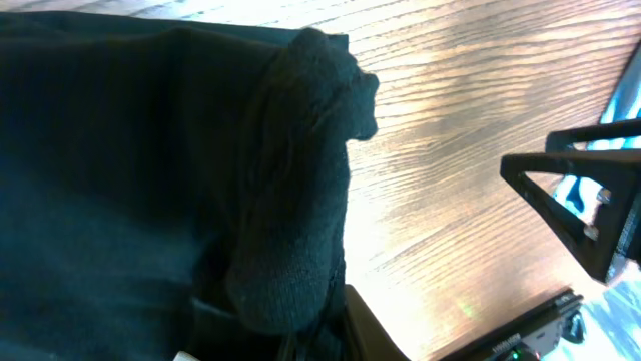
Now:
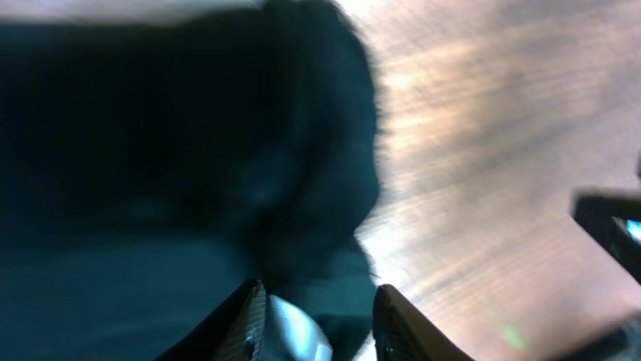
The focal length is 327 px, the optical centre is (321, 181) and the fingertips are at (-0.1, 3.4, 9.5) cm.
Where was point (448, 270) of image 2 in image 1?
[414, 239]
